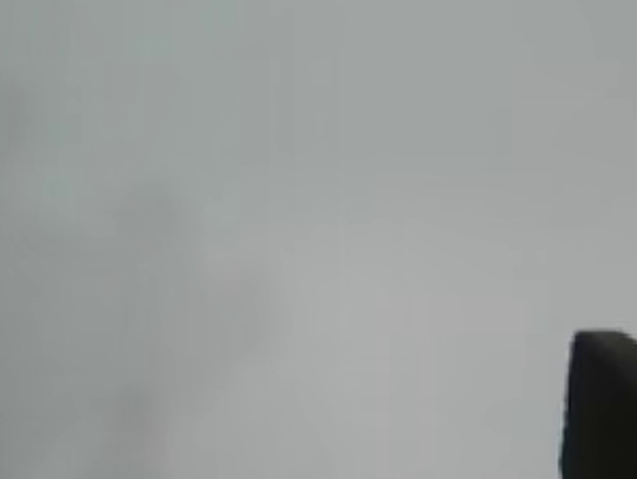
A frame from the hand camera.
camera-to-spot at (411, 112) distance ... 435 mm
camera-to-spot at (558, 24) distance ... 465 mm
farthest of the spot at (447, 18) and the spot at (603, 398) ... the spot at (447, 18)
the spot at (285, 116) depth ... 428 mm
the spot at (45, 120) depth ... 417 mm
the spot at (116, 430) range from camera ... 361 mm
